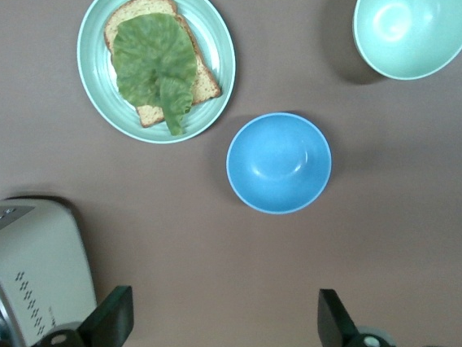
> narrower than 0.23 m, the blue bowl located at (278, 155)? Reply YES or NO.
YES
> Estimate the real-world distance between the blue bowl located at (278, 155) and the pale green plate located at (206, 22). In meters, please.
approx. 0.20 m
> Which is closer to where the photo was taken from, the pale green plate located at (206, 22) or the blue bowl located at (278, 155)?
the pale green plate
